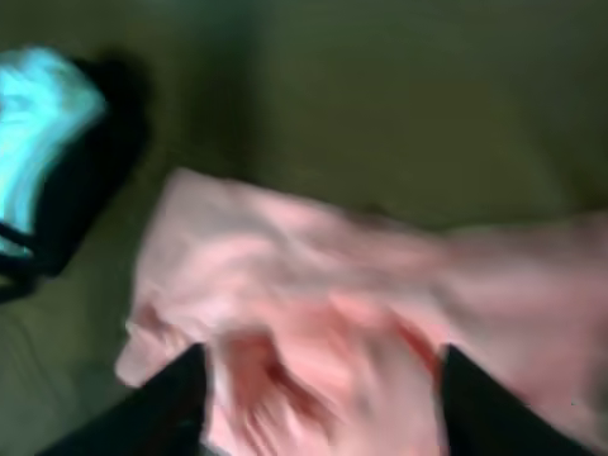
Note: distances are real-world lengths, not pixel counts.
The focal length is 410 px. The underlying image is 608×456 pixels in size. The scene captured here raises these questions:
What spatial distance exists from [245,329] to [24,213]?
305 millimetres

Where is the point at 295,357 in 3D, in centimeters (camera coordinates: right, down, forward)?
(-0.5, 8.3, 26.5)

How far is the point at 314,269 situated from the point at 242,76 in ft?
0.691

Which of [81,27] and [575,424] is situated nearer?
[575,424]

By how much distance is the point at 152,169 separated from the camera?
443 mm

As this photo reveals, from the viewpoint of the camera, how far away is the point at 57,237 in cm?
47.2

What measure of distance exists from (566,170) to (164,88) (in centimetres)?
41.0

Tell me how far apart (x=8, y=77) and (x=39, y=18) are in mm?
376

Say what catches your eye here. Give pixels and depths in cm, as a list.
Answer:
- clothes [494,291]: 21.8 cm

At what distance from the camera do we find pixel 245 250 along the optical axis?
0.313m

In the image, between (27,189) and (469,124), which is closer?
(469,124)

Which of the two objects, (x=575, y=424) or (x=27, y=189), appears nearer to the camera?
(x=575, y=424)

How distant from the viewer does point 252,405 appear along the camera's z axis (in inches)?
10.82

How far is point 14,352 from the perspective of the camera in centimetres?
54.7

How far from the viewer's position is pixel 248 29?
396 mm

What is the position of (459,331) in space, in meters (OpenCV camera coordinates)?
(0.087, 0.058, 0.225)

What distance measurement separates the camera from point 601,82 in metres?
0.207

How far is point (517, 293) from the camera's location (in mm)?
212
